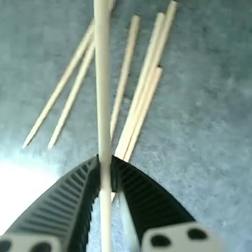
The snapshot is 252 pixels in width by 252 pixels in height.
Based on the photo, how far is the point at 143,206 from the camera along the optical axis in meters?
0.091

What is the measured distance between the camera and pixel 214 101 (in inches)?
8.53

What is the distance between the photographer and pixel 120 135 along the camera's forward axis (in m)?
0.257

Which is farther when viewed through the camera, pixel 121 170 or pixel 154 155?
pixel 154 155

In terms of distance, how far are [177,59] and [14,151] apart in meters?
0.244

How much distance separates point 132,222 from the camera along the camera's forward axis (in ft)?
0.275

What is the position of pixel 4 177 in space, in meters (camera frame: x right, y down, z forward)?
(-0.174, 0.073, 0.342)

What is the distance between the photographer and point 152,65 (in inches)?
8.81

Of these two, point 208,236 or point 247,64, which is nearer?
point 208,236

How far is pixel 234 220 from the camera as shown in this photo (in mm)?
252

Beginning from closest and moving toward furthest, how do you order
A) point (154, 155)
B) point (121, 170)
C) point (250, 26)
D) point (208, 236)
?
1. point (208, 236)
2. point (121, 170)
3. point (250, 26)
4. point (154, 155)

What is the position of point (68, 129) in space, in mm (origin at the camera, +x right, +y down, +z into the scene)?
(-68, 5, 281)

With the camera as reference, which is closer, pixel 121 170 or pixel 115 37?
pixel 121 170

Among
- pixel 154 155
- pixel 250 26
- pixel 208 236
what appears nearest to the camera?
pixel 208 236

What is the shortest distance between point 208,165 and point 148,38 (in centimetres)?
13.7

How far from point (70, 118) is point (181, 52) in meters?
0.141

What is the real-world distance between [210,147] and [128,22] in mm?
142

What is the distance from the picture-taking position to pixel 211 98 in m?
0.216

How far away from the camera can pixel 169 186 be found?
261 mm

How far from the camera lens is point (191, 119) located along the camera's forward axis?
0.229 metres

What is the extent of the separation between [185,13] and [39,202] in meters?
0.184

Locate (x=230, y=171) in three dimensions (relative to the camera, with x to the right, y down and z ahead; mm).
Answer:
(103, 45, 236)
